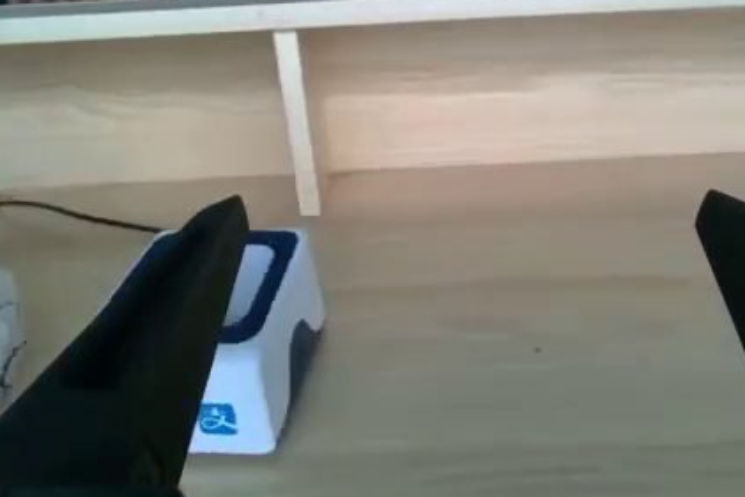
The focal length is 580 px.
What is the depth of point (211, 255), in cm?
10.3
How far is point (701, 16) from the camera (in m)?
0.535
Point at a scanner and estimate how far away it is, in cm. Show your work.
Position in the image: (275, 335)
Endpoints: (235, 454), (301, 230)
Span in the image = √((301 - 235)² + (454 - 230)²) = 234 px
True span ≈ 12.3 cm
Depth = focal length · true span / span in the image = 580 · 12.3 / 234 = 30.5 cm
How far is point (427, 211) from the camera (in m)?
0.509
